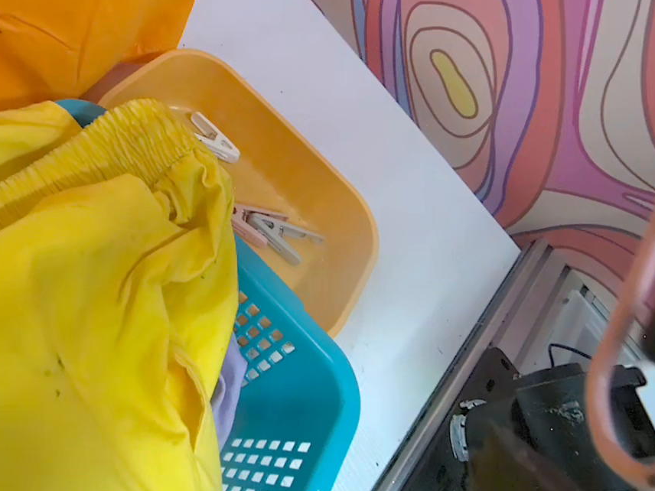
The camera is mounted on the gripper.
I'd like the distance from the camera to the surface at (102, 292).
8 in
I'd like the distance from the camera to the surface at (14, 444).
7 in
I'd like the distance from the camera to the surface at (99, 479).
7 in
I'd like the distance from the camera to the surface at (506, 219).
30 in
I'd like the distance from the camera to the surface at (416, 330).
21 in
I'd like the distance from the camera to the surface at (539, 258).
28 in
